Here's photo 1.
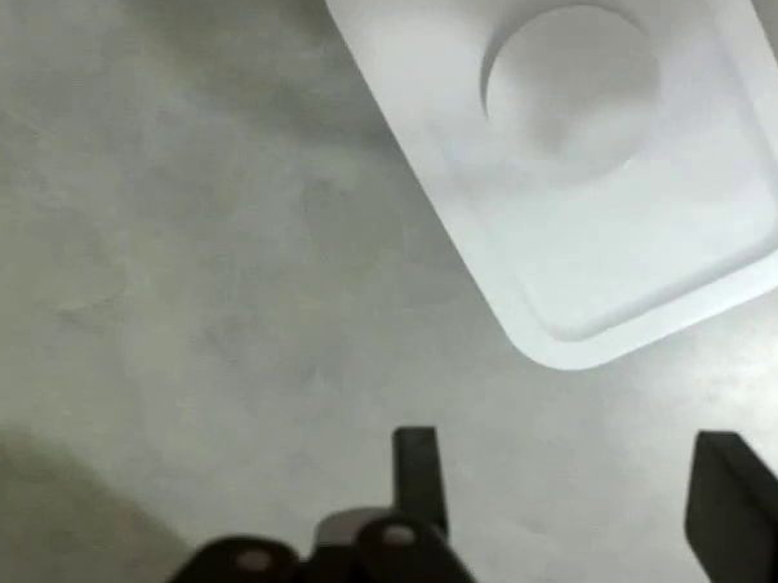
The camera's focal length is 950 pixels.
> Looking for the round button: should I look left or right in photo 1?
right
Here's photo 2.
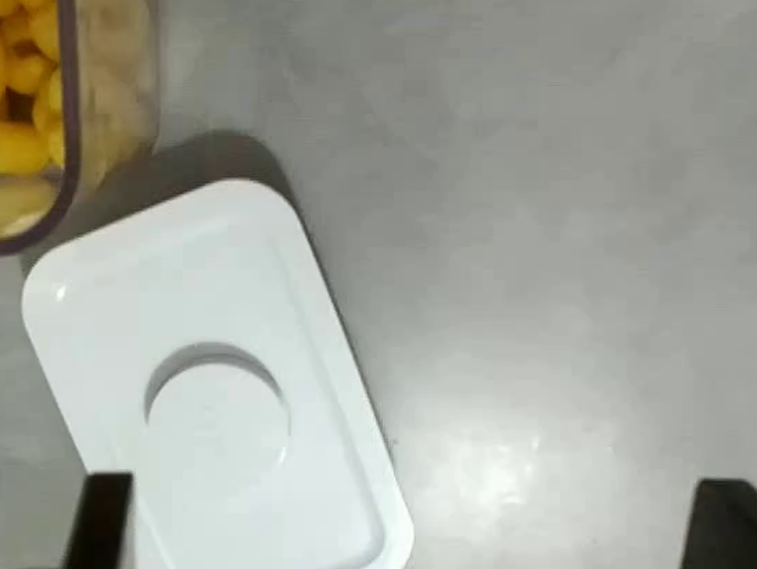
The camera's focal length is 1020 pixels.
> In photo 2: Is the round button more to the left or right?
left
